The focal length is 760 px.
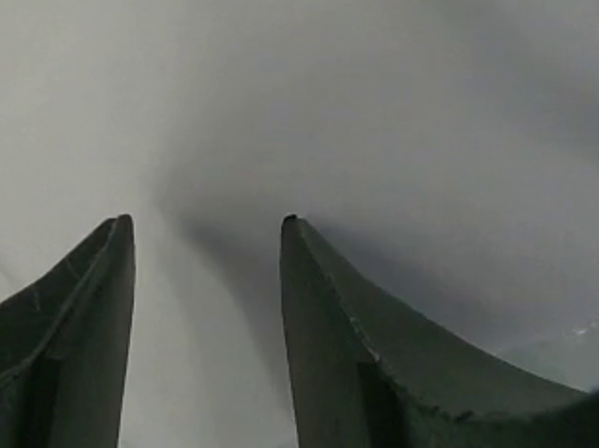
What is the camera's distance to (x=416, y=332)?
9.3cm

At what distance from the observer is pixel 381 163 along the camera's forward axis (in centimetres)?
15.1

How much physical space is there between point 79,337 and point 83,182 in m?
0.094

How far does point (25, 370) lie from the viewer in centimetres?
7.5

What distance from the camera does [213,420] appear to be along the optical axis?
0.194m

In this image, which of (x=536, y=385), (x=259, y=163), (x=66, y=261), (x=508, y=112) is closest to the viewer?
(x=536, y=385)

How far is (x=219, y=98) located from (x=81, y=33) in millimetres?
36

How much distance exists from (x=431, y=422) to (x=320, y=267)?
0.064 metres

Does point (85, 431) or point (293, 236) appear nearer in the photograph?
point (85, 431)

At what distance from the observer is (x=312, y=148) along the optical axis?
0.154m

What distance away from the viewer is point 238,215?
0.166 meters

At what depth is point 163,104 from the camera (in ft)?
0.525

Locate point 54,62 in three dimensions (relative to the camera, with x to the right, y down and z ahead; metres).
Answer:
(-0.056, -0.037, 0.166)

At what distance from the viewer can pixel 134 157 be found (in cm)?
16.8

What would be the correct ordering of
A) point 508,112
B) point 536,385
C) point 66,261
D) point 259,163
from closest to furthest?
1. point 536,385
2. point 66,261
3. point 508,112
4. point 259,163

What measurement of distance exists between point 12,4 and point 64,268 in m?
0.085

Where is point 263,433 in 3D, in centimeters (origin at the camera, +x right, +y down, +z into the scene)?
(-0.9, 5.1, 19.0)

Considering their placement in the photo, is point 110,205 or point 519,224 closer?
point 519,224

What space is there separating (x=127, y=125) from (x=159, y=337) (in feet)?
0.181

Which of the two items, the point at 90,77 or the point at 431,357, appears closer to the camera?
the point at 431,357

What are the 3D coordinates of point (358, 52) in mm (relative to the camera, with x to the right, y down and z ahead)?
(11, -33, 143)

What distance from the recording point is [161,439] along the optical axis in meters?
0.203
